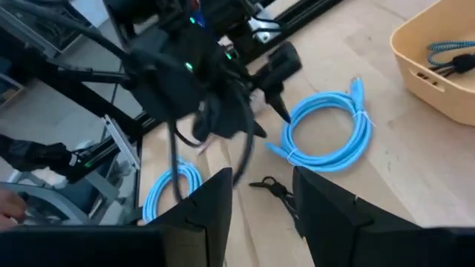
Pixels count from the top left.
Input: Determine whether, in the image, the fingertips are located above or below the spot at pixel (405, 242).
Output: above
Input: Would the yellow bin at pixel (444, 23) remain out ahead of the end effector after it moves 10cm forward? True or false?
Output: true
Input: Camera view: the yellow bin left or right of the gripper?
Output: right
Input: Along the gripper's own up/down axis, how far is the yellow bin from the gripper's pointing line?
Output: 8.3cm up
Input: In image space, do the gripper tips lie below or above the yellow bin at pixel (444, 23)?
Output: below
